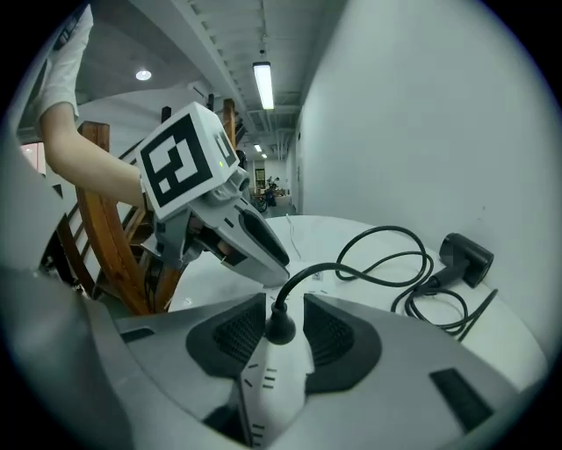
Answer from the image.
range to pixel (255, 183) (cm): 436.6
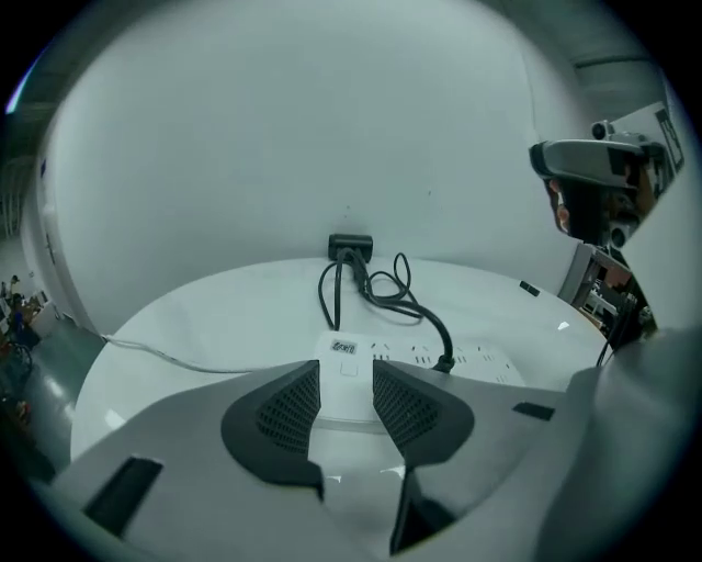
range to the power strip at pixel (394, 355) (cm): 16.0
